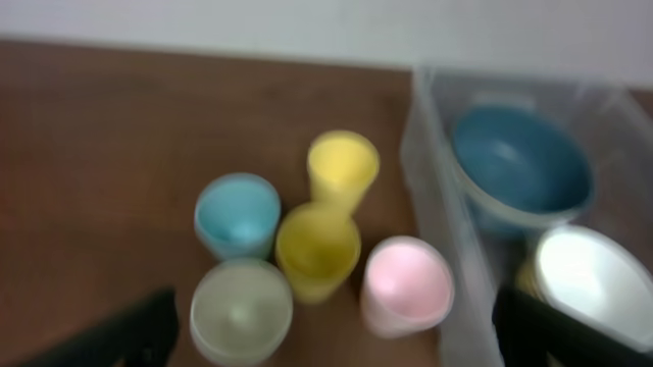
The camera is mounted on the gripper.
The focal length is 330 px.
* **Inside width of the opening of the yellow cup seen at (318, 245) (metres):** 0.068 m
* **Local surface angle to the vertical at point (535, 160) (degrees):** 22 degrees
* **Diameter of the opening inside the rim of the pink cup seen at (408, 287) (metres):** 0.067 m
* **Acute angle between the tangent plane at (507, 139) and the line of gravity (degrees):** 17 degrees
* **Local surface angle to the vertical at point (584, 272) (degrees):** 21 degrees
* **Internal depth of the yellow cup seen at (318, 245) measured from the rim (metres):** 0.078 m
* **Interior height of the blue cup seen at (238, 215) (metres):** 0.072 m
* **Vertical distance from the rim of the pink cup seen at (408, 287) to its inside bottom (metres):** 0.085 m
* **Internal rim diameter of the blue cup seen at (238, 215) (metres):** 0.068 m
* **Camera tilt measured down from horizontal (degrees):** 54 degrees
